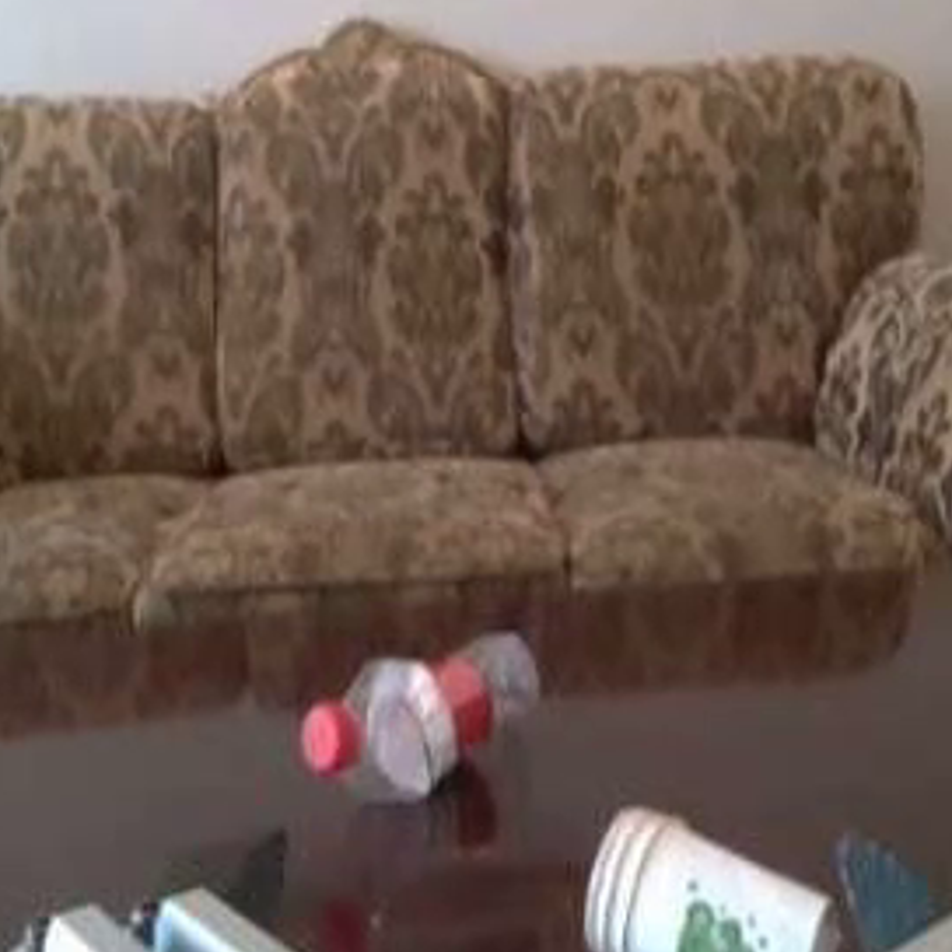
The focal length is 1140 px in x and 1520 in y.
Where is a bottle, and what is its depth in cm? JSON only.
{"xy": [404, 722], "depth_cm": 69.1}
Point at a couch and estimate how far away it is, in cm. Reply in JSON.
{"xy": [397, 313], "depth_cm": 199.0}
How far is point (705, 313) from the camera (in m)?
1.99
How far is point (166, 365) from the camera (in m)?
1.97
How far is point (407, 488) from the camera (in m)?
1.67
